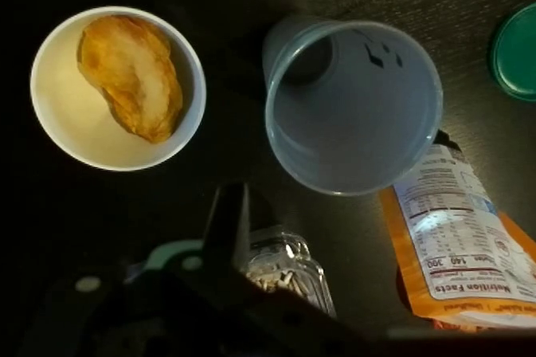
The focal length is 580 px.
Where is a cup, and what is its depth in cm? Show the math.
Pixel: (80, 124)
Edges: (30, 88), (205, 88)
Apparent size = 205 - 30 = 175 px
Physical size ≈ 11.6 cm
Depth = focal length * physical size / apparent size = 580 * 11.6 / 175 = 38.4 cm
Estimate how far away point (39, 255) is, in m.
0.496
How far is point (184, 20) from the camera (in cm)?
45.0
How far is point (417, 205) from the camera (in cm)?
43.0
